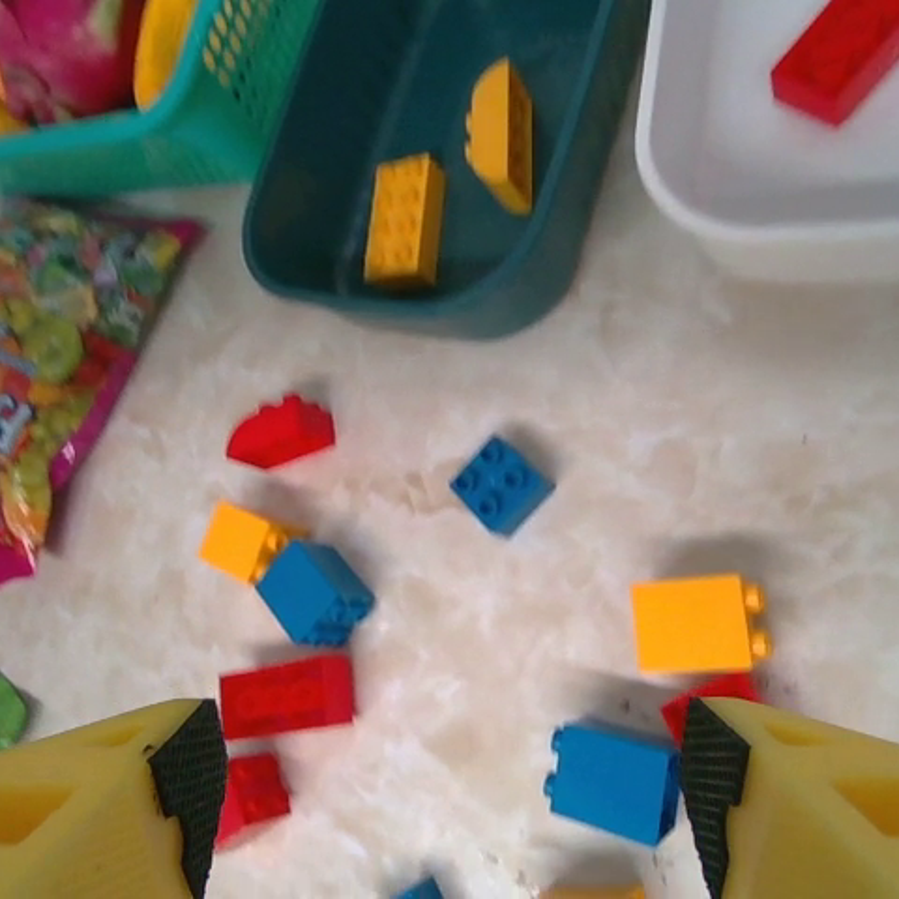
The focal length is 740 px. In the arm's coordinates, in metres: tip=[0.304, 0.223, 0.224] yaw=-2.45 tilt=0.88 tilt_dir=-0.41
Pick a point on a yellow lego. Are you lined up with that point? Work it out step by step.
Yellow lego: pixel (693, 622)
Where the gripper would land if it went straight down: (728, 701)
Error right in the image ≈ -0.004 m
Error up in the image ≈ 0.027 m
Image right, in the arm's axes = (cos(yaw), sin(yaw)) = (cos(-2.45), sin(-2.45)) = (-0.770, -0.638)
Image up, in the arm's axes = (-sin(yaw), cos(yaw)) = (0.638, -0.770)
Move = error right × image right + error up × image up = -0.004 × (-0.770, -0.638) + 0.027 × (0.638, -0.770) = (0.020, -0.018) m
Goal = tip + move = (0.304, 0.223) + (0.020, -0.018) = (0.324, 0.205) m
Length of the move = √(0.020² + (-0.018)²) = 0.027 m
Lined up (within 0.02 m)? 0.027 ≥ 0.02, so no
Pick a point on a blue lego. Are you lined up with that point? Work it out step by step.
Blue lego: pixel (613, 781)
Where the gripper would land if it went straight down: (728, 701)
Error right in the image ≈ -0.037 m
Error up in the image ≈ -0.025 m
Image right, in the arm's axes = (cos(yaw), sin(yaw)) = (cos(-2.45), sin(-2.45)) = (-0.770, -0.638)
Image up, in the arm's axes = (-sin(yaw), cos(yaw)) = (0.638, -0.770)
Move = error right × image right + error up × image up = -0.037 × (-0.770, -0.638) + (-0.025) × (0.638, -0.770) = (0.013, 0.043) m
Goal = tip + move = (0.304, 0.223) + (0.013, 0.043) = (0.317, 0.266) m
Length of the move = √(0.013² + 0.043²) = 0.045 m
Lined up (within 0.02 m)? 0.045 ≥ 0.02, so no
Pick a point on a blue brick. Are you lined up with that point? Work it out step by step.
Blue brick: pixel (309, 589)
Where the gripper would land if it went straight down: (728, 701)
Error right in the image ≈ -0.169 m
Error up in the image ≈ 0.049 m
Image right, in the arm's axes = (cos(yaw), sin(yaw)) = (cos(-2.45), sin(-2.45)) = (-0.770, -0.638)
Image up, in the arm's axes = (-sin(yaw), cos(yaw)) = (0.638, -0.770)
Move = error right × image right + error up × image up = -0.169 × (-0.770, -0.638) + 0.049 × (0.638, -0.770) = (0.161, 0.070) m
Goal = tip + move = (0.304, 0.223) + (0.161, 0.070) = (0.465, 0.293) m
Length of the move = √(0.161² + 0.070²) = 0.176 m
Lined up (within 0.02 m)? 0.176 ≥ 0.02, so no
